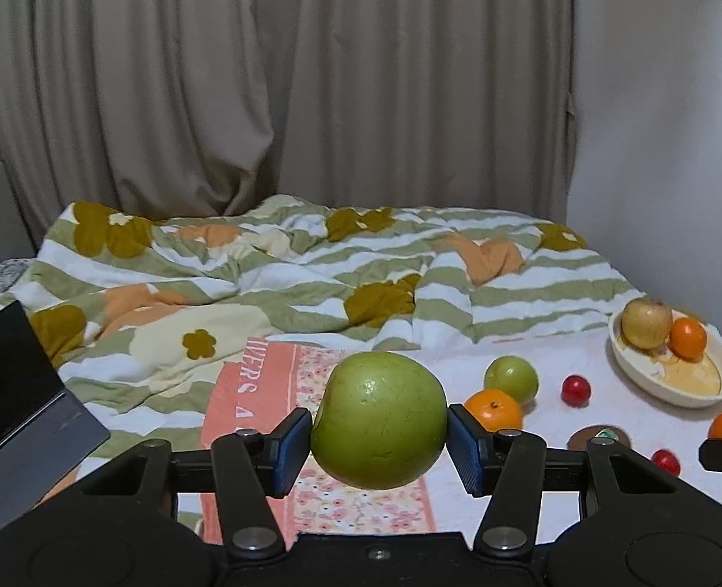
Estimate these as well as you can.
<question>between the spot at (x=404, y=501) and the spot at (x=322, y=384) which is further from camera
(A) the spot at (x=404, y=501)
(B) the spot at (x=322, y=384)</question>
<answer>B</answer>
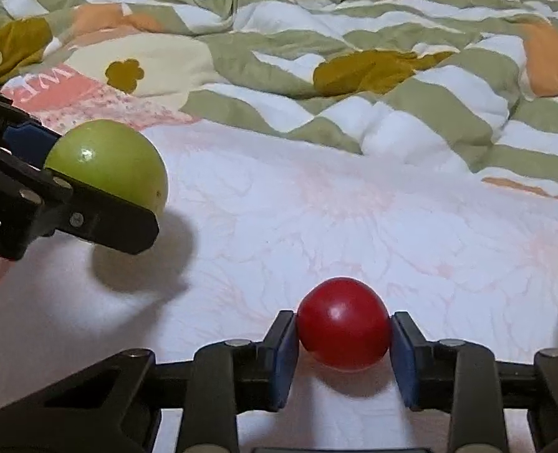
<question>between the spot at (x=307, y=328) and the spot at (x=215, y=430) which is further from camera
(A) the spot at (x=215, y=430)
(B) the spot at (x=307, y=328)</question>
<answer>B</answer>
